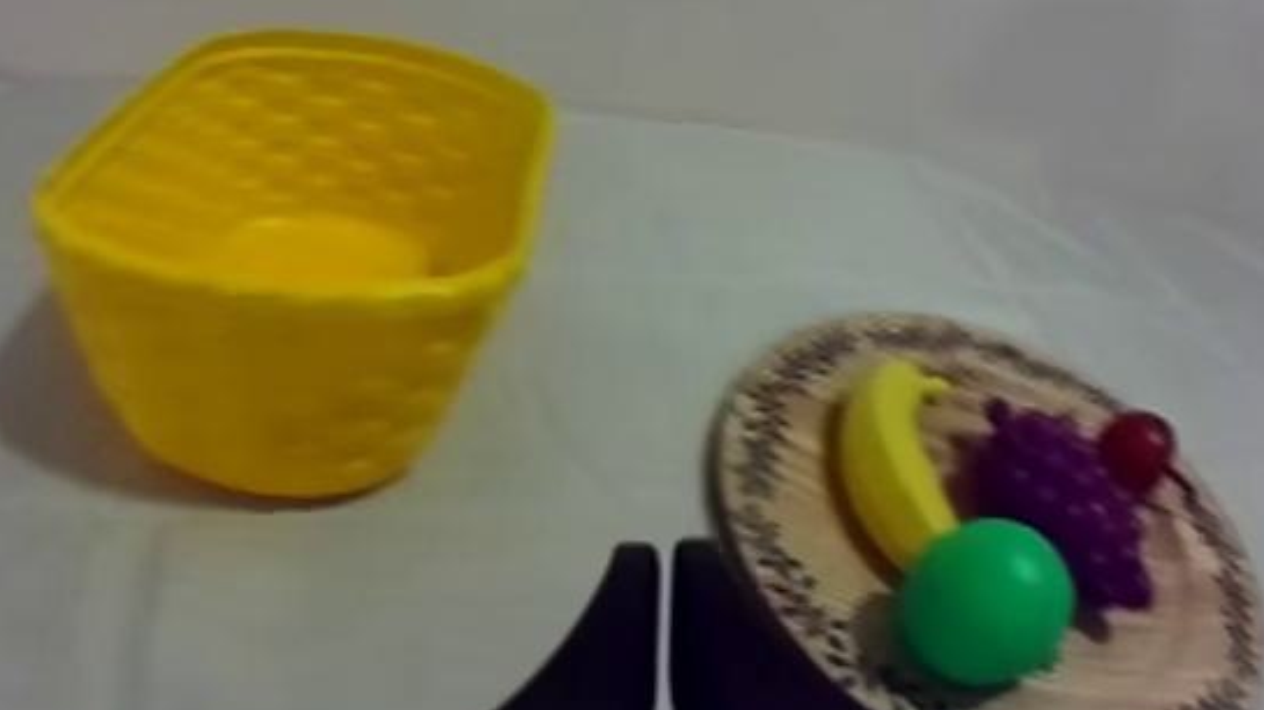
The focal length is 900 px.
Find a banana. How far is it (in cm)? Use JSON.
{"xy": [889, 460], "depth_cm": 38.8}
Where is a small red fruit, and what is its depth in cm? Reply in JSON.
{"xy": [1132, 444], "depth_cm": 44.2}
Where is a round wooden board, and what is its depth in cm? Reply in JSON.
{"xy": [766, 453], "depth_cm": 41.7}
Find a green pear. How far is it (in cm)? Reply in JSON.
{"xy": [986, 599], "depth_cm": 30.4}
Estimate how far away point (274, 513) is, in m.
0.333
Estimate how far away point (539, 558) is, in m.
0.351
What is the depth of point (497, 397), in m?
0.418
